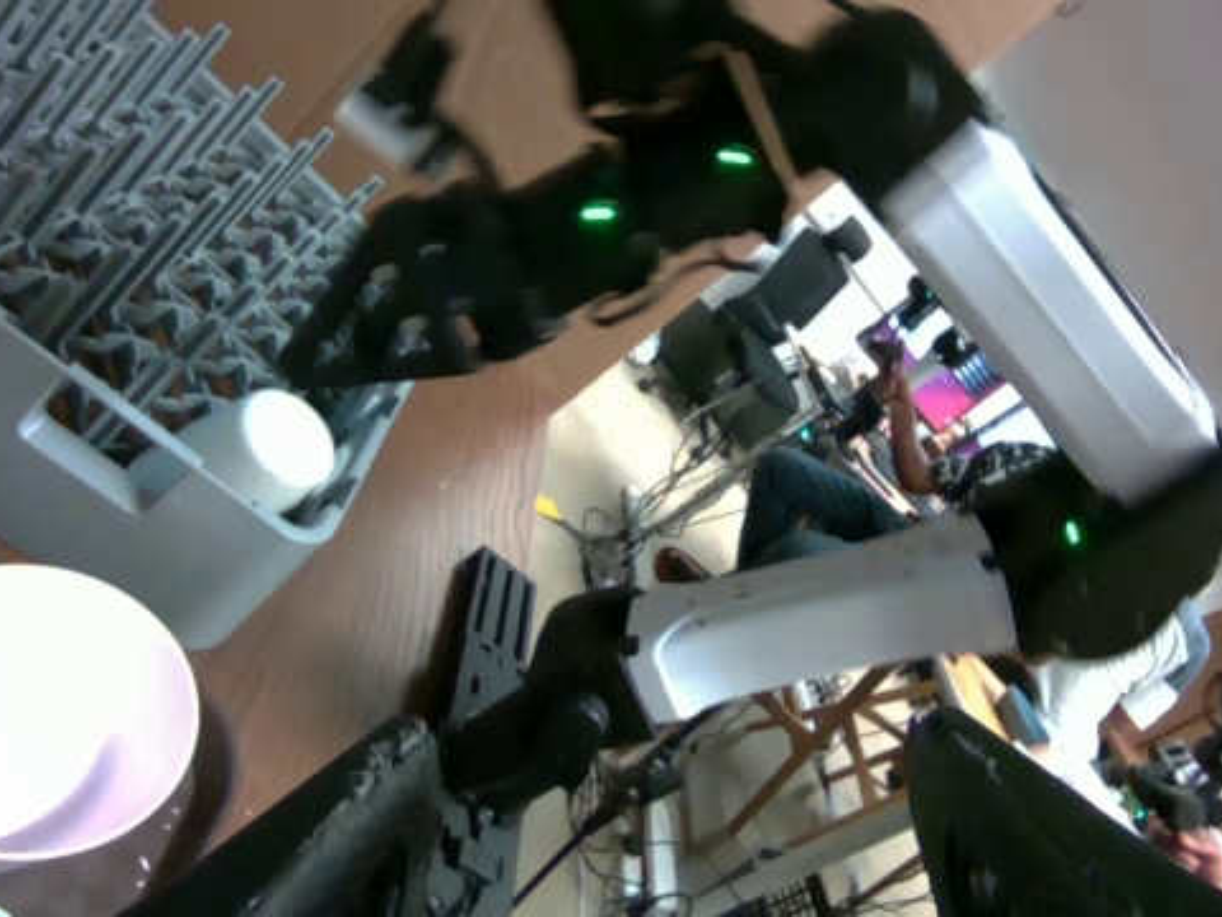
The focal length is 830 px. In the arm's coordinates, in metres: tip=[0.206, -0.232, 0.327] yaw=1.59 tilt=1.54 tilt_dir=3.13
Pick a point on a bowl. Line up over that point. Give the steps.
Bowl: at (24, 711)
Where the gripper would land: below the picture
Error right in the picture ≈ -0.036 m
Error up in the picture ≈ 0.182 m
Picture right, in the arm's axes = (cos(yaw), sin(yaw)) = (cos(1.59), sin(1.59)) = (-0.019, 1.000)
Picture up, in the arm's axes = (-sin(yaw), cos(yaw)) = (-1.000, -0.019)
Move = error right × picture right + error up × picture up = -0.036 × (-0.019, 1.000) + 0.182 × (-1.000, -0.019) = (-0.181, -0.039) m
Target = tip + move = (0.206, -0.232) + (-0.181, -0.039) = (0.025, -0.271) m
Length of the move = √((-0.181)² + (-0.039)²) = 0.185 m
Already lined up (within 0.02 m)? 0.185 ≥ 0.02, so no
